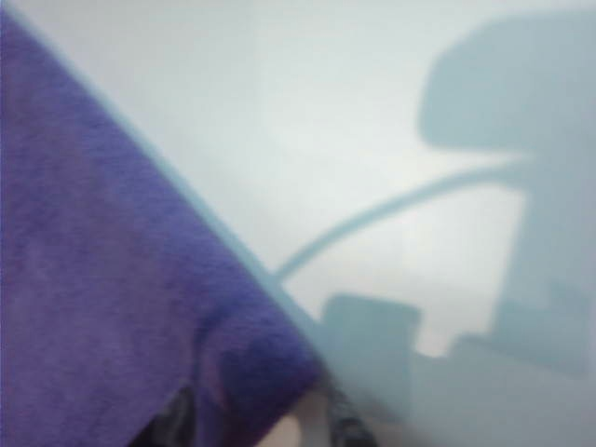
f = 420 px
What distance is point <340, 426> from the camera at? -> 3.2 inches
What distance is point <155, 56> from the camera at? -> 5.5 inches
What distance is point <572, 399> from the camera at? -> 3.9 inches
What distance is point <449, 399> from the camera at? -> 4.4 inches
